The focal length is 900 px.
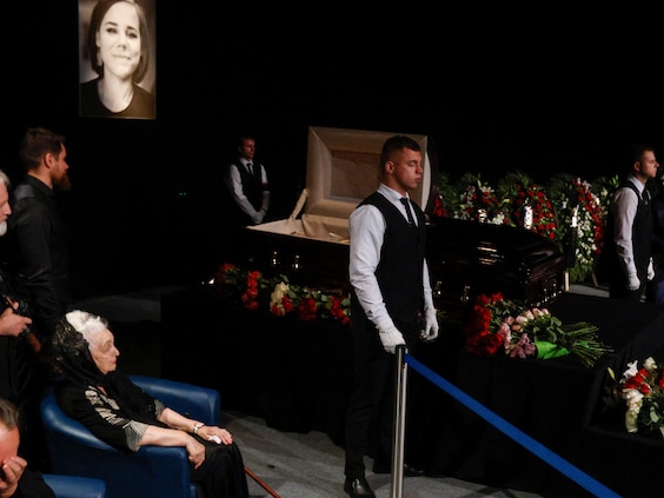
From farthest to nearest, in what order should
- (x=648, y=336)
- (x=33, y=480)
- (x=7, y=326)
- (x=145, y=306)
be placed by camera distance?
1. (x=145, y=306)
2. (x=648, y=336)
3. (x=7, y=326)
4. (x=33, y=480)

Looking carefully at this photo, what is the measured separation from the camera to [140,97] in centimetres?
789

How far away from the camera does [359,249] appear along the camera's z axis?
3.63 metres

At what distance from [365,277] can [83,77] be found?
177 inches

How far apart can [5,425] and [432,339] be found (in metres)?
2.17

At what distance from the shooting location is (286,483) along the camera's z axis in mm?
4033

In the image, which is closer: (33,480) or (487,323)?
(33,480)

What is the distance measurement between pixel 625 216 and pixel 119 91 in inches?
171

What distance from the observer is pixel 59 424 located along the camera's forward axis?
315 cm

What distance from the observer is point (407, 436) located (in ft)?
13.8

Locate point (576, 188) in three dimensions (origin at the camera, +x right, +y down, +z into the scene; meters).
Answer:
(2.31, -0.57, 8.42)

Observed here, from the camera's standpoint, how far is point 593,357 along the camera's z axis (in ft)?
12.9

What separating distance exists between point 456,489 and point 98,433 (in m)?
1.68

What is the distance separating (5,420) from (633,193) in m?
4.21

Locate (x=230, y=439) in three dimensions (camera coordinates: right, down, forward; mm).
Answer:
(-384, 722, 3412)

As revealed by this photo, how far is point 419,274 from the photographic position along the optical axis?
151 inches

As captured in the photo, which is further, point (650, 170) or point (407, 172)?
point (650, 170)

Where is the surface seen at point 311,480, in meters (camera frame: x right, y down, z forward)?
(-0.09, 1.05, 4.07)

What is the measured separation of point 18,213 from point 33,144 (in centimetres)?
36

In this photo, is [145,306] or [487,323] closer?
[487,323]

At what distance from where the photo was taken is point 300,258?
4.96 m

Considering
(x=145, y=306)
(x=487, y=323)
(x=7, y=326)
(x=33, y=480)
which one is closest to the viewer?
(x=33, y=480)

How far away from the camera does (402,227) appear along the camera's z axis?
3689mm
